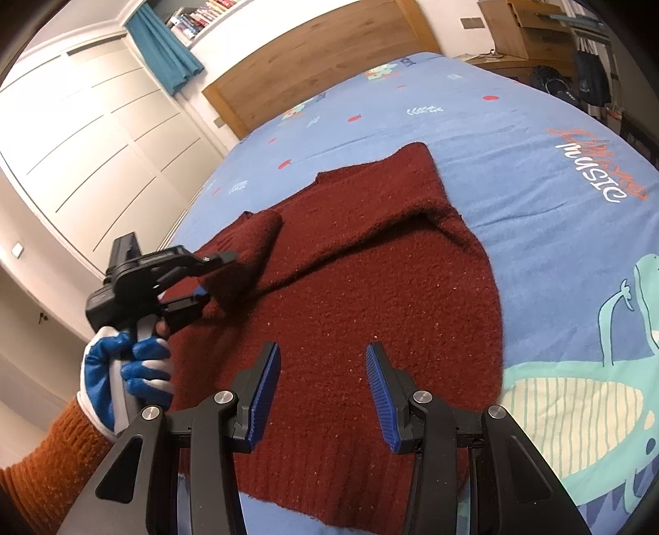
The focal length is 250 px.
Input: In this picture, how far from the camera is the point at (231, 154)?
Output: It's roughly 127.0 centimeters from the lens.
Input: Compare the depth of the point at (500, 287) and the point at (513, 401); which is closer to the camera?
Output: It looks like the point at (513, 401) is nearer.
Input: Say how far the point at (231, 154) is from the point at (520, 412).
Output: They're about 157.1 centimeters apart.
